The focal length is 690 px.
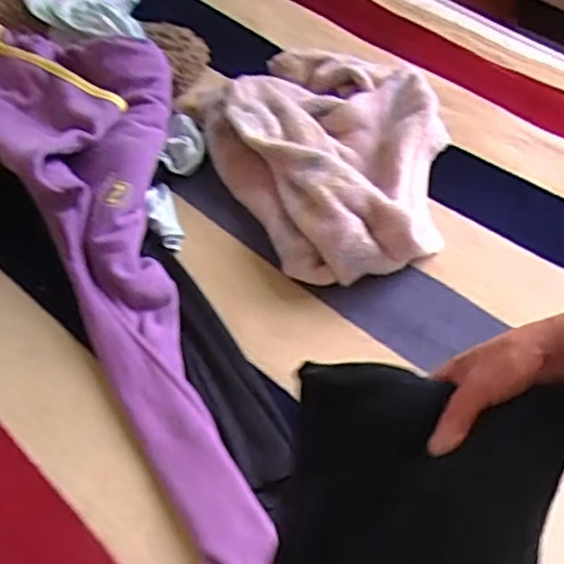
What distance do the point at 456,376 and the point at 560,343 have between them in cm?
7.6

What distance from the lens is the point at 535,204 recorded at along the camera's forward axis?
898mm

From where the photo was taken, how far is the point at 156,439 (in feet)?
2.274

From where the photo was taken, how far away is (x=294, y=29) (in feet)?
3.927

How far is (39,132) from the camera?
0.886 meters

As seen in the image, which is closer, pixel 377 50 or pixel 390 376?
pixel 390 376

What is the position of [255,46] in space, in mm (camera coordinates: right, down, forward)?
(-44, -394, 1157)

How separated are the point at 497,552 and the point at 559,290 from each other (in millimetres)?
360

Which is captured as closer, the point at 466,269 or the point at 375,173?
the point at 466,269

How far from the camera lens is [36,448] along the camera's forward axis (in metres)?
0.707

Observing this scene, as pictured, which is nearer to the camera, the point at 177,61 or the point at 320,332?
the point at 320,332

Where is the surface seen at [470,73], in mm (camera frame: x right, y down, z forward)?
(297, -330, 1083)

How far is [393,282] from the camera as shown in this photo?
812mm

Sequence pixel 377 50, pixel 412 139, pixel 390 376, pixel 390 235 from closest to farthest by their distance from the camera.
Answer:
pixel 390 376
pixel 390 235
pixel 412 139
pixel 377 50

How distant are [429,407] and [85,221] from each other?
485 mm

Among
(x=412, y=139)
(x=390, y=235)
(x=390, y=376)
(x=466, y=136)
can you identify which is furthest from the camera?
(x=466, y=136)

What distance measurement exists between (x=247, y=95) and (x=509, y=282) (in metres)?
0.431

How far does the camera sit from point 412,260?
792mm

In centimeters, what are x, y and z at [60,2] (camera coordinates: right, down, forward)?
(-34.5, -43.7, 108.5)

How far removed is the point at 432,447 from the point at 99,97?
64.0cm

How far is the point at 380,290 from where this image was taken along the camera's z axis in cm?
80.9

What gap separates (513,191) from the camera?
91.1cm

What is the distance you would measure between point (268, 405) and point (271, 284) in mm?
160
